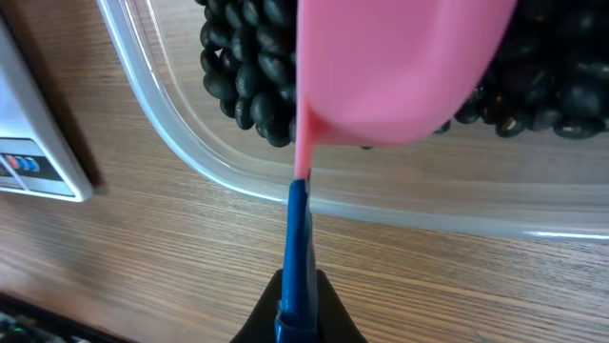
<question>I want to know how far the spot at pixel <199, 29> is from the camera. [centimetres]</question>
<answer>16 cm.</answer>
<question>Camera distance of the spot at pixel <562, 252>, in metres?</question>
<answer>0.14 m.</answer>
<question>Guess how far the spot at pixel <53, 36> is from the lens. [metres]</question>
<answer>0.20 m.</answer>
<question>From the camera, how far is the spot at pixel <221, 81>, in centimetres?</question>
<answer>11 cm.</answer>
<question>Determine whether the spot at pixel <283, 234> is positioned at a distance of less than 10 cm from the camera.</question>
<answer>No.</answer>
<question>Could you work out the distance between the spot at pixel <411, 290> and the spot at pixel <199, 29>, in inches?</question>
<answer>8 in.</answer>
